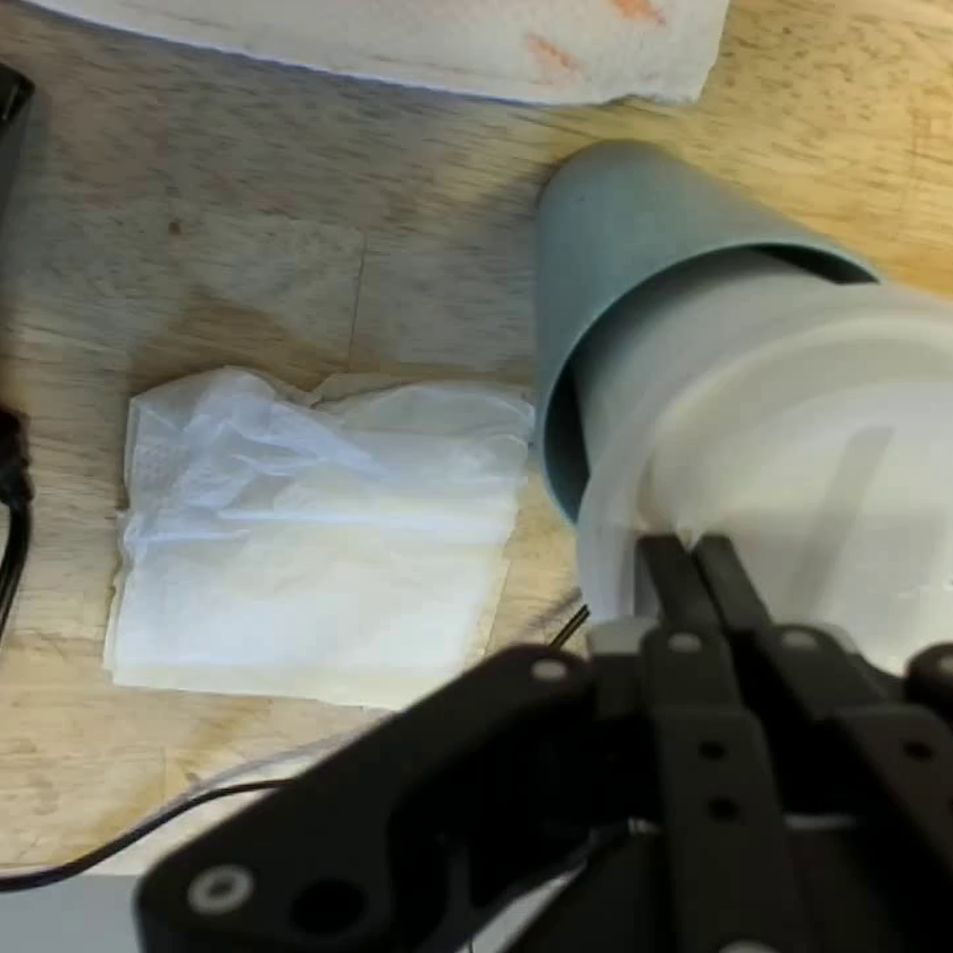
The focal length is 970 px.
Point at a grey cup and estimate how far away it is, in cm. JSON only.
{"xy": [646, 219], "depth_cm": 21.9}
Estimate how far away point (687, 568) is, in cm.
15.2
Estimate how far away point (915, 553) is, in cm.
17.2
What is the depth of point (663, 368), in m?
0.174
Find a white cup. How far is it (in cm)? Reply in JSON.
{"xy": [851, 491], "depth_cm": 16.5}
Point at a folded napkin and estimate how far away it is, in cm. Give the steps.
Pixel: (309, 528)
Edge pixels: (121, 518), (505, 554)
Size in pixels = √((505 - 121)² + (554 - 518)²) = 386 px
Real size ≈ 14.6 cm
Depth = focal length × real size / size in pixels = 970 × 14.6 / 386 = 36.7 cm
